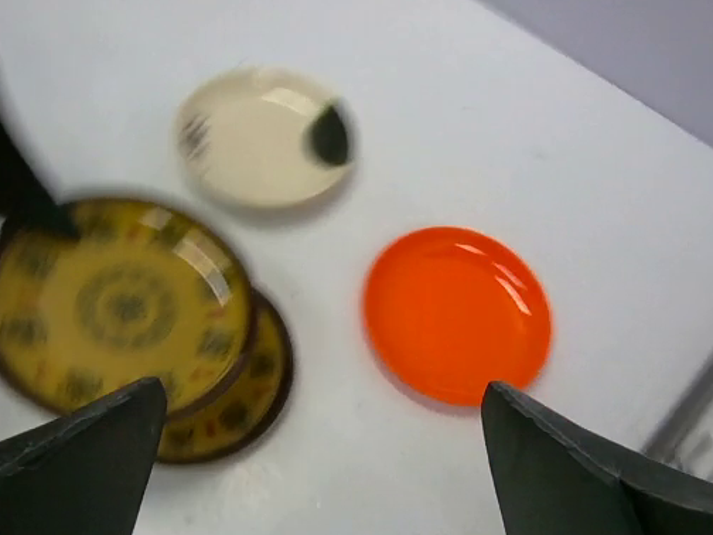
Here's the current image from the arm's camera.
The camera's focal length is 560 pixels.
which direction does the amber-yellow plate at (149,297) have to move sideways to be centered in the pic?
right

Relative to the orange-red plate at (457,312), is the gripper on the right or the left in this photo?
left

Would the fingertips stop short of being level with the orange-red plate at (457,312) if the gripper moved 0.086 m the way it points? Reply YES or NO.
YES.

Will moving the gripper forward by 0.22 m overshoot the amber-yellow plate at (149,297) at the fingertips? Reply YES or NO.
YES.

